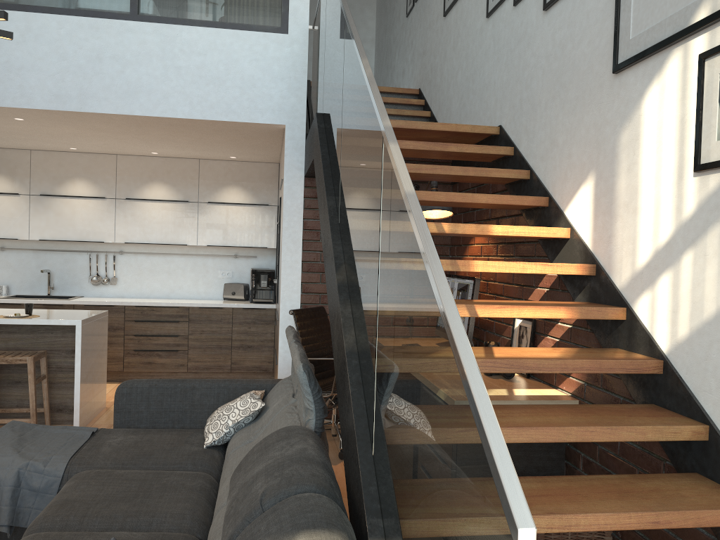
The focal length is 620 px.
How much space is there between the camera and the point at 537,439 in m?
1.98

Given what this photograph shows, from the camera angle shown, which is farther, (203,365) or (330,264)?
(203,365)

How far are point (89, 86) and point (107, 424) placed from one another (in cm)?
261

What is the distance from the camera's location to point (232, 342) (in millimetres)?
6624

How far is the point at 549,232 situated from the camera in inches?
120

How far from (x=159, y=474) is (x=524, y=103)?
2.79 metres

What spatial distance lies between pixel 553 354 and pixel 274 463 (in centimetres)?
112

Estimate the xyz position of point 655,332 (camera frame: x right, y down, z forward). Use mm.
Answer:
(1131, 241, 2385)

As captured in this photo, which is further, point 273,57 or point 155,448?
point 273,57

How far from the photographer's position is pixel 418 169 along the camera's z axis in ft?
11.3

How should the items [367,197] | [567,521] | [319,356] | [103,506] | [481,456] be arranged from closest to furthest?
[481,456], [567,521], [367,197], [103,506], [319,356]

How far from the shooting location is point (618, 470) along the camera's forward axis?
261cm

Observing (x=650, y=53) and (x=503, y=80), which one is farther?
(x=503, y=80)

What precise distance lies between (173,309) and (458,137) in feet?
12.3

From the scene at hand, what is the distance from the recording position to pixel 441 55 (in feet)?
18.0

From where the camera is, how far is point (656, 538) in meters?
2.35

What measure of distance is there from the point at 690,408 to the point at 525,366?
57cm

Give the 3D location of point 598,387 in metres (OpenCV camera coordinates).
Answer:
(1.07, 0.53, 2.80)

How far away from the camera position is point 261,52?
15.8 ft

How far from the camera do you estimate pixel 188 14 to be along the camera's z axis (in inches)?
188

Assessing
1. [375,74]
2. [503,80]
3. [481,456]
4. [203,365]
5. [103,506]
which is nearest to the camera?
[481,456]

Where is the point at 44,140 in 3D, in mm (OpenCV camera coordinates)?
(-3017, -1234, 5965)

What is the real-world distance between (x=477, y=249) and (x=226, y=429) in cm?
218
